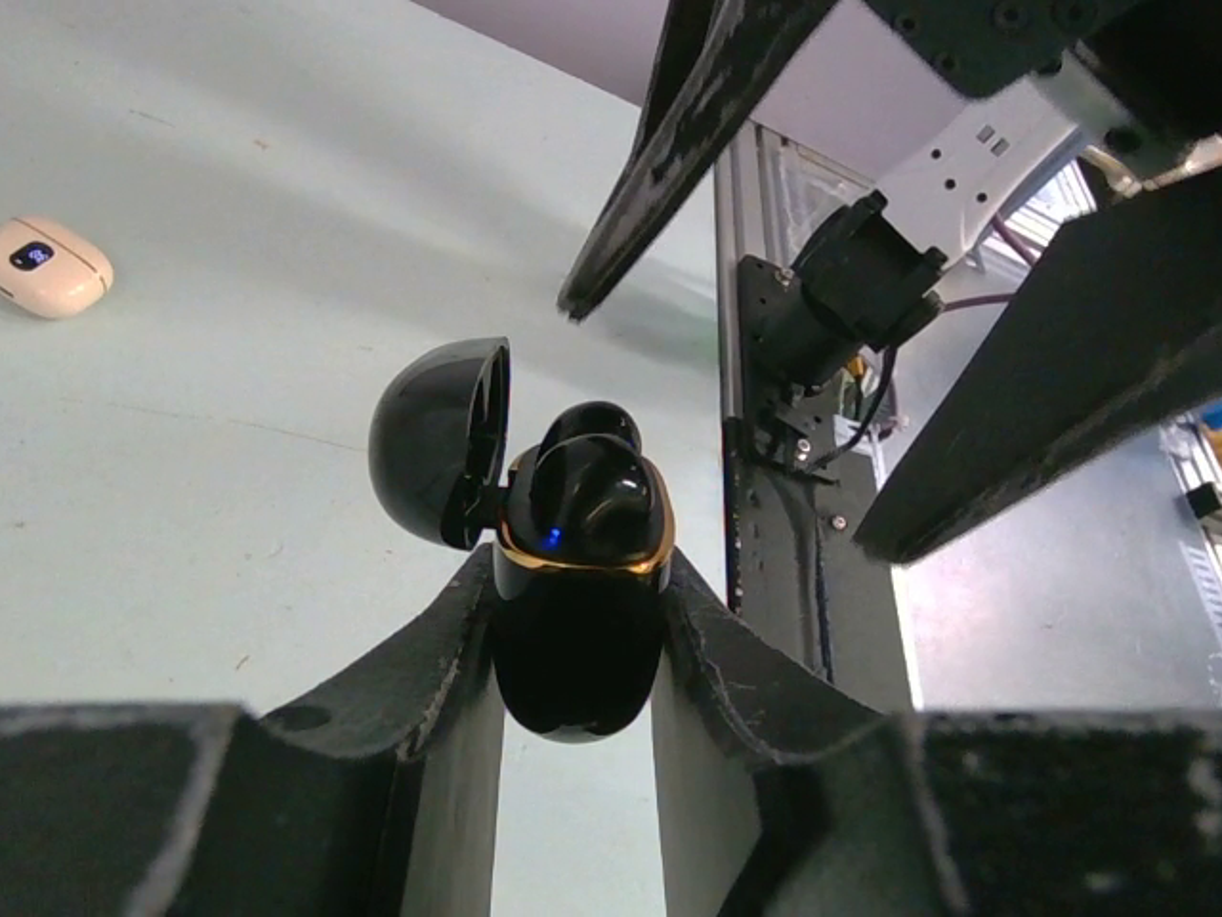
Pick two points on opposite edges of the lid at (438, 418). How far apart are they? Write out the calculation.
Actual span ~ 2.5 cm
Endpoints: (429, 538), (445, 346)
Span in pixels = sqrt((445 - 429)**2 + (538 - 346)**2) = 193 px
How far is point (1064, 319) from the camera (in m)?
0.13
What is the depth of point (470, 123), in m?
0.61
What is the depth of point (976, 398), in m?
0.13
